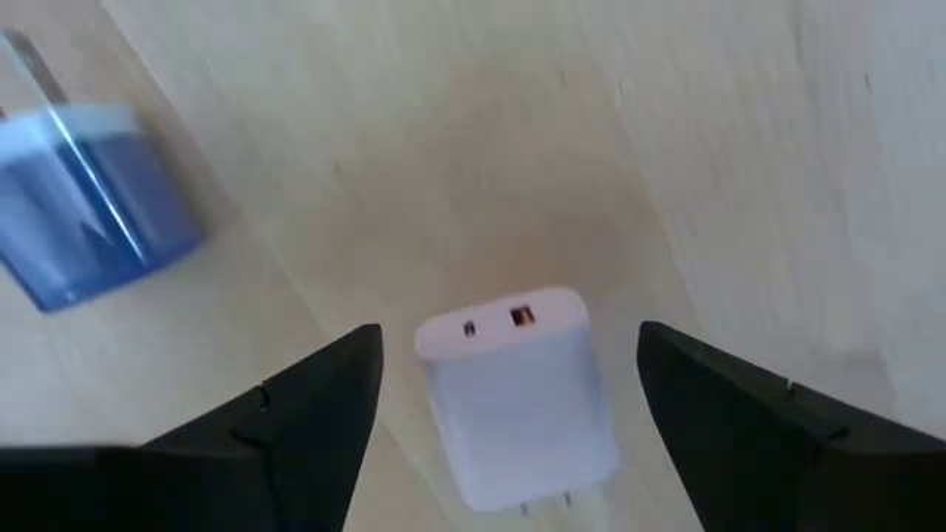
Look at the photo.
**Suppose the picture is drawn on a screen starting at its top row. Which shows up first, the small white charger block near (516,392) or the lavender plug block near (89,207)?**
The lavender plug block.

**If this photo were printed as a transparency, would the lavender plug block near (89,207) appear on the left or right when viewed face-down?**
Right.

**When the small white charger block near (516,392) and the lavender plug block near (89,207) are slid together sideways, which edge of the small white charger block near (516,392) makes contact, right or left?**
Left.

